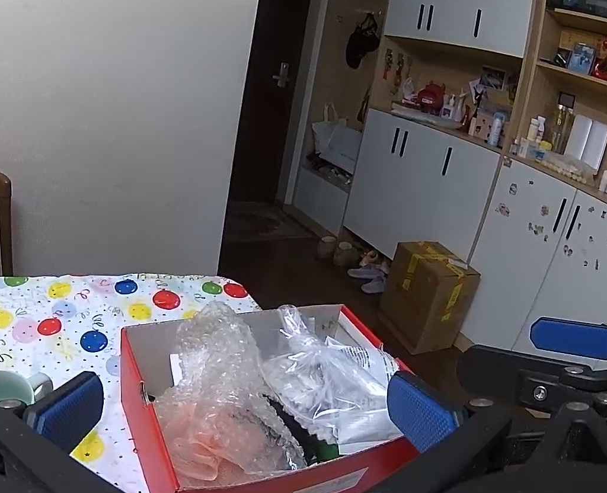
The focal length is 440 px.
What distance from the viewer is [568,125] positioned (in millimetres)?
1857

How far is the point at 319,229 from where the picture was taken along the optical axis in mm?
3174

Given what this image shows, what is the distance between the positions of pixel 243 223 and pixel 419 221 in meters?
1.27

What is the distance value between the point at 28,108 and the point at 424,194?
6.312 feet

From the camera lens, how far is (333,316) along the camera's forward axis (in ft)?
1.87

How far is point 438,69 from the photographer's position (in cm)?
256.4

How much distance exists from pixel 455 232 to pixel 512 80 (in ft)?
3.09

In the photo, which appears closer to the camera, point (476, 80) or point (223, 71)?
point (223, 71)

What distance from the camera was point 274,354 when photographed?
0.55m

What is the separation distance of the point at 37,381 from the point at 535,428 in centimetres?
43.8

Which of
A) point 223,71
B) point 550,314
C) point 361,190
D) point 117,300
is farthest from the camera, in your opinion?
point 361,190

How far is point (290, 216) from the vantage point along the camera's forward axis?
342.5 centimetres

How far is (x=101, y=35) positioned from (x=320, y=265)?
194.7cm

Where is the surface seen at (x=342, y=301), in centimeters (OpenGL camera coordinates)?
(21.5, -29.7, -239.1)

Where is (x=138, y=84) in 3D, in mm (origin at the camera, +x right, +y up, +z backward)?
(-483, 496, -1210)

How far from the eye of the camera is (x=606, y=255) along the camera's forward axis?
4.894 ft

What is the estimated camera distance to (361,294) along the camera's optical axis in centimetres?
251.2

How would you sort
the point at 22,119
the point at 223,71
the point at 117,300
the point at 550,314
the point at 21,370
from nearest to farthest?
the point at 21,370, the point at 117,300, the point at 22,119, the point at 223,71, the point at 550,314

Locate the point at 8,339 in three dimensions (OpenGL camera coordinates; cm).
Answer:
(-39.6, -12.4, -49.4)

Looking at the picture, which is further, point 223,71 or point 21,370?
point 223,71

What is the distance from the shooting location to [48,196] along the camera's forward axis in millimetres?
1199

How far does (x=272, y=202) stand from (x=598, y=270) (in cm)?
253.7

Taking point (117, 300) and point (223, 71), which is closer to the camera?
point (117, 300)
